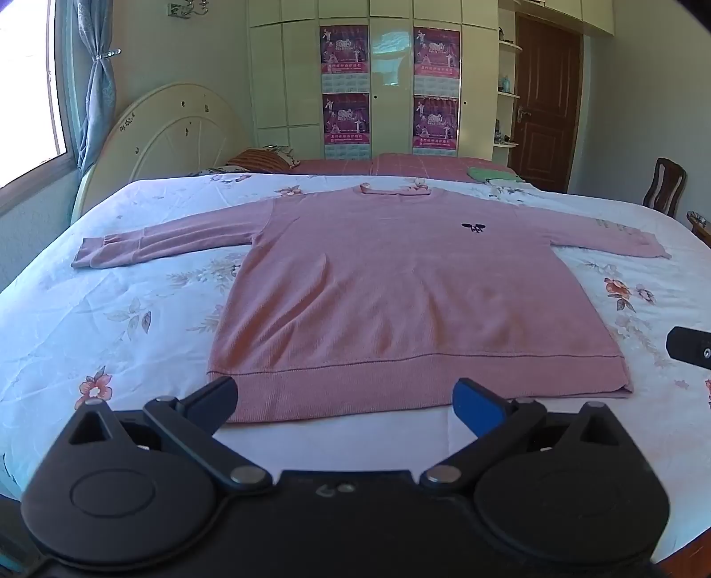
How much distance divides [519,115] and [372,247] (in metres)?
3.25

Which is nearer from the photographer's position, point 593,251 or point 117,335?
point 117,335

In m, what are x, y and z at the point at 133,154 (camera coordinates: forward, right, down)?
(1.075, -0.894, -0.619)

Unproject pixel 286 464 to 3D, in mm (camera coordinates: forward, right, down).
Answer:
(233, -47, 126)

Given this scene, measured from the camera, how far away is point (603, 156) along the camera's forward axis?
2.35 metres

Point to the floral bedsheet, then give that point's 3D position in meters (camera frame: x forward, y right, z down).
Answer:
(124, 311), at (0.385, -0.308, 0.012)

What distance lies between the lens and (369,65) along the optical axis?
2.17 m

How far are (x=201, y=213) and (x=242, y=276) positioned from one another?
11.92 inches

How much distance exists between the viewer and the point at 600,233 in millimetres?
556

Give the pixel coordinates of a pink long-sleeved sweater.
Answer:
(391, 293)

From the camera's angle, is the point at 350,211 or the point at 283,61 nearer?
the point at 350,211

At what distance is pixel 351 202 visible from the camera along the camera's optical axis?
65.3 cm

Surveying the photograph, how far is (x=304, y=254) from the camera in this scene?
0.49 meters

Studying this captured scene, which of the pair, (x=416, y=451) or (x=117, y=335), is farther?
(x=117, y=335)

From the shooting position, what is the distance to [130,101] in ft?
3.35

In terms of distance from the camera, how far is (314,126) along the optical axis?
8.243 ft

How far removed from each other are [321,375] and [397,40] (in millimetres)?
2784

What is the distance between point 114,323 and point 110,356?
0.07 metres

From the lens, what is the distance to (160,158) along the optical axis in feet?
4.18
